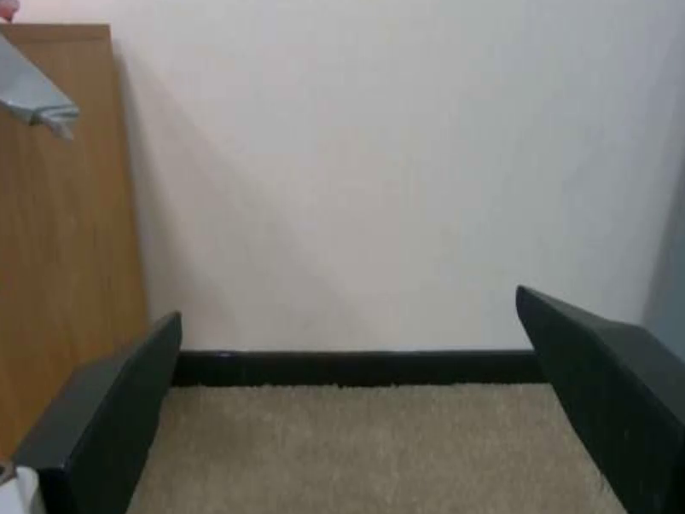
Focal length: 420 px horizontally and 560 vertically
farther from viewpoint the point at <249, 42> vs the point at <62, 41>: the point at <249, 42>
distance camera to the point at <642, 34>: 61.2 centimeters
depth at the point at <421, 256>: 69.5 centimeters
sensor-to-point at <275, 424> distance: 68.4 centimeters
